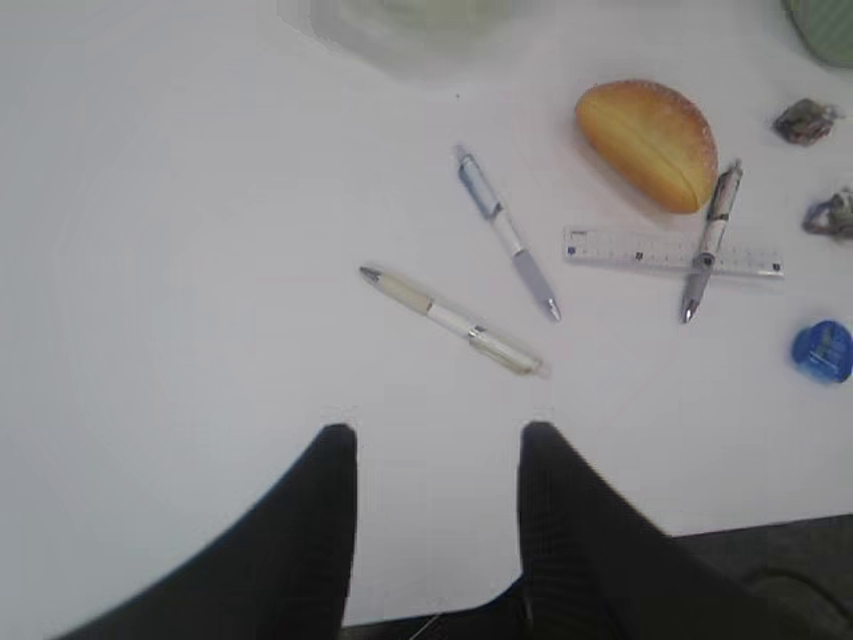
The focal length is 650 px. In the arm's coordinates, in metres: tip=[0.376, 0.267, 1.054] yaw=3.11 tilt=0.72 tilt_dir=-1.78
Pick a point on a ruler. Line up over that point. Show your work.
Ruler: at (605, 247)
Where the gripper would land: (353, 508)
Error right in the picture ~ 0.175 m
Error up in the picture ~ 0.186 m
Picture right, in the arm's axes = (cos(yaw), sin(yaw)) = (cos(3.11), sin(3.11)) = (-1.000, 0.032)
Picture up, in the arm's axes = (-sin(yaw), cos(yaw)) = (-0.032, -1.000)
Move = error right * picture right + error up * picture up = 0.175 * (-1.000, 0.032) + 0.186 * (-0.032, -1.000) = (-0.181, -0.180) m
Goal = tip + move = (0.376, 0.267) + (-0.181, -0.180) = (0.195, 0.087) m
Length of the move = sqrt((-0.181)**2 + (-0.180)**2) = 0.255 m
Lined up before the move (within 0.02 m)? 0.255 >= 0.02, so no
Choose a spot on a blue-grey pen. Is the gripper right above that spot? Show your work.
Blue-grey pen: at (487, 200)
Where the gripper would land: (353, 508)
Error right in the picture ~ 0.085 m
Error up in the picture ~ 0.214 m
Picture right, in the arm's axes = (cos(yaw), sin(yaw)) = (cos(3.11), sin(3.11)) = (-1.000, 0.032)
Picture up, in the arm's axes = (-sin(yaw), cos(yaw)) = (-0.032, -1.000)
Move = error right * picture right + error up * picture up = 0.085 * (-1.000, 0.032) + 0.214 * (-0.032, -1.000) = (-0.092, -0.211) m
Goal = tip + move = (0.376, 0.267) + (-0.092, -0.211) = (0.284, 0.056) m
Length of the move = sqrt((-0.092)**2 + (-0.211)**2) = 0.230 m
Lined up (within 0.02 m)? 0.230 >= 0.02, so no
